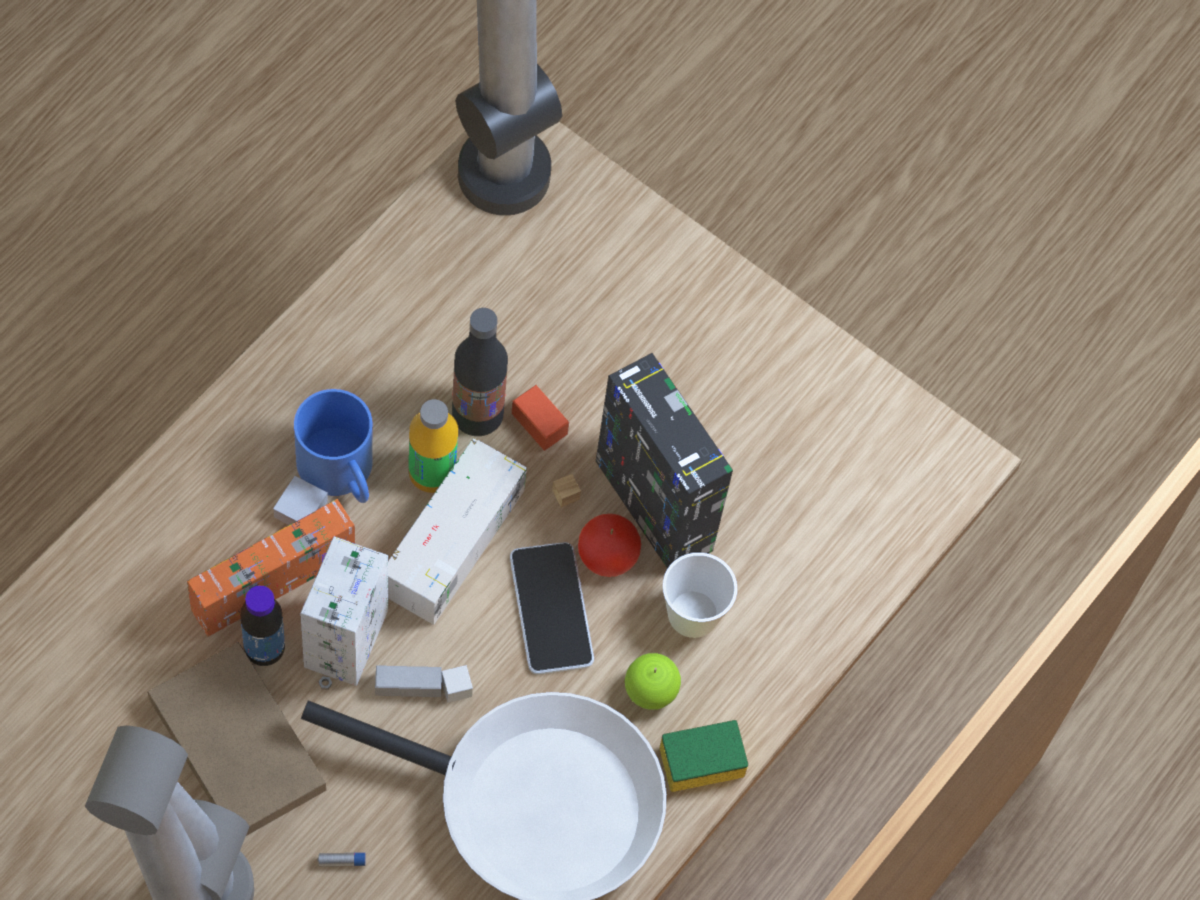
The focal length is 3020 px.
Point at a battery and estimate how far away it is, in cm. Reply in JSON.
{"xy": [342, 859], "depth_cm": 323.7}
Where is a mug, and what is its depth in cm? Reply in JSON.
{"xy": [334, 443], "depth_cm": 345.7}
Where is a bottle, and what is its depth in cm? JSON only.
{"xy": [262, 627], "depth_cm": 324.6}
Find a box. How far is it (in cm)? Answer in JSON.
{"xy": [662, 461], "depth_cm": 324.8}
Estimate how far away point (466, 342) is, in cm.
333.4
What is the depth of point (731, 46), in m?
4.573
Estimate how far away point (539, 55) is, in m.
4.544
